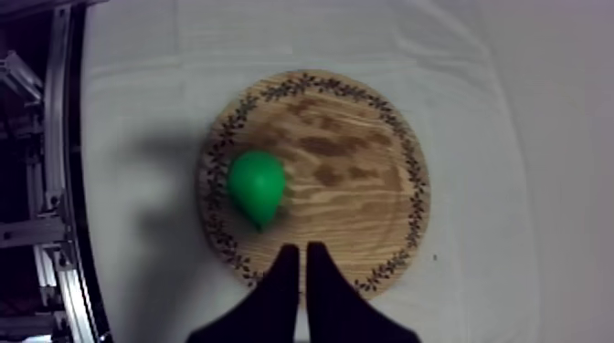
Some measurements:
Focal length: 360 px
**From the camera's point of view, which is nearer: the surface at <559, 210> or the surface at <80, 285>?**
surface at <80, 285>

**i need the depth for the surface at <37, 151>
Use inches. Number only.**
13.5

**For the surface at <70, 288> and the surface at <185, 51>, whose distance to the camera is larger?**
surface at <185, 51>

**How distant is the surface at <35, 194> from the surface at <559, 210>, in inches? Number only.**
31.0

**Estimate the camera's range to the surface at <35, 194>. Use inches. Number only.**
13.2

